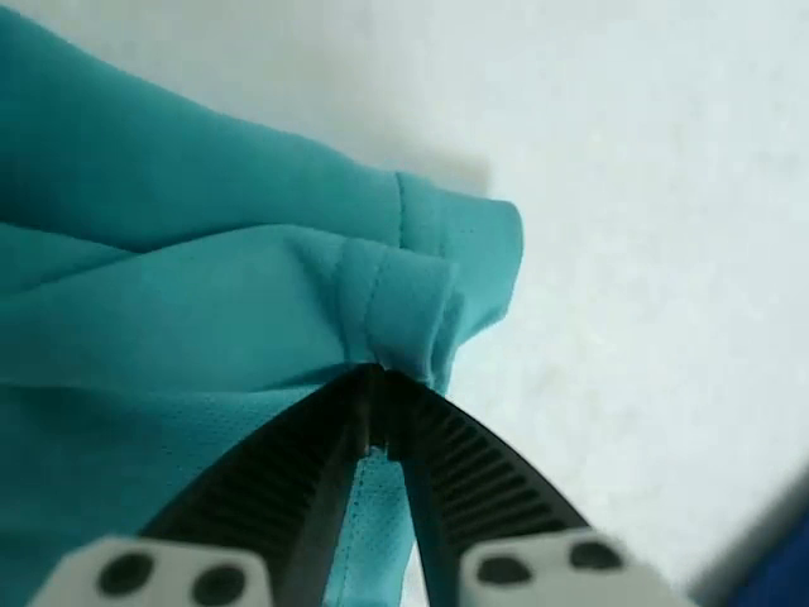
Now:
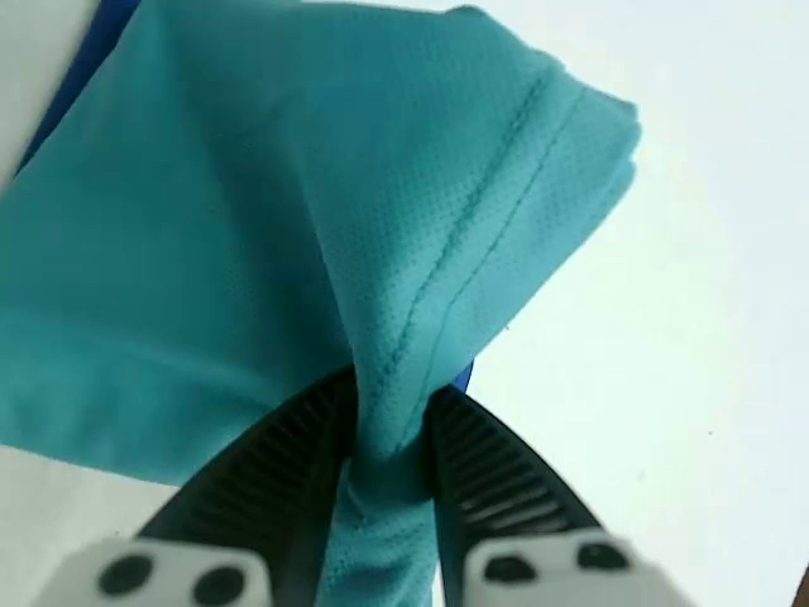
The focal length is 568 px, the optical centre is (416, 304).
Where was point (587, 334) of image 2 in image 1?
out of view
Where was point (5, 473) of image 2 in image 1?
out of view
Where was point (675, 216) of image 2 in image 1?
out of view
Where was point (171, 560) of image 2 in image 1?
on the gripper
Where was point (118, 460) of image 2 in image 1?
out of view
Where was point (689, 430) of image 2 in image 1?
out of view
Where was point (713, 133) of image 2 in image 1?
out of view
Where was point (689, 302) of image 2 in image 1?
out of view
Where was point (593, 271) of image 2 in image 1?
out of view
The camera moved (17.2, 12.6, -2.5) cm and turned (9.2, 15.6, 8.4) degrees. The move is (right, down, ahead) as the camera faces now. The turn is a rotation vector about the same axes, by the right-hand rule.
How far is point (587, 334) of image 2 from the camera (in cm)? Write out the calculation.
Same point in image 1: out of view, so can't triangulate
Depth ≈ 25.5 cm
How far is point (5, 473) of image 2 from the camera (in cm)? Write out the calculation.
Same point in image 1: out of view, so can't triangulate
Depth ≈ 19.3 cm
